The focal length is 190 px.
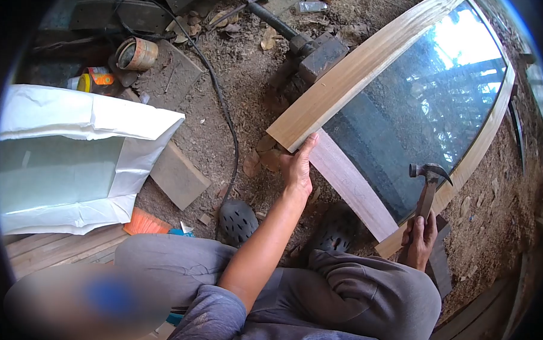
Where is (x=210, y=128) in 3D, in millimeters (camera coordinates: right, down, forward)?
(-185, -125, 526)

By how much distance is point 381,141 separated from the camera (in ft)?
1.21

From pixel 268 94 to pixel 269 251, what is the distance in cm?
39.5

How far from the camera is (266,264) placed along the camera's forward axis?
0.31 metres

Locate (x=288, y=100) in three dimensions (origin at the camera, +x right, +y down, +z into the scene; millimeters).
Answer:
(47, -193, 486)

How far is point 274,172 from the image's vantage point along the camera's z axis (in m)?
0.54

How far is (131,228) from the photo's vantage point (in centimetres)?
57.7

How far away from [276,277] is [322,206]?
0.24m

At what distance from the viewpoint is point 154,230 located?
604 mm

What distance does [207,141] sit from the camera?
52.9 cm

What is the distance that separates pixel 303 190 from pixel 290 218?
61 millimetres

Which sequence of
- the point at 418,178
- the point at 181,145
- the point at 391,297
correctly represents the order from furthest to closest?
the point at 181,145 → the point at 418,178 → the point at 391,297

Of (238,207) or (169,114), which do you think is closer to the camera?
(169,114)

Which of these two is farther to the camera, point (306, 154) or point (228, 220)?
point (228, 220)

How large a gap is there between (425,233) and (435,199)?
0.18 metres

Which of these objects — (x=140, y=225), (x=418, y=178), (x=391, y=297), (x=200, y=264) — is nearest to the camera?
(x=391, y=297)

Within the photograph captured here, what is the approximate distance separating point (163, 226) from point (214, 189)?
30.4 centimetres

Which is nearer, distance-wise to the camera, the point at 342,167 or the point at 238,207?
the point at 342,167

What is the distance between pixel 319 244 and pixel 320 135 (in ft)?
1.02

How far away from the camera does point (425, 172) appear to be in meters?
0.25

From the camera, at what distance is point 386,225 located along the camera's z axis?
40.0 cm

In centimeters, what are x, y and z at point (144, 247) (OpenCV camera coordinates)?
(-22.3, 13.3, 24.2)

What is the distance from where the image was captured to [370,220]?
40.6 cm
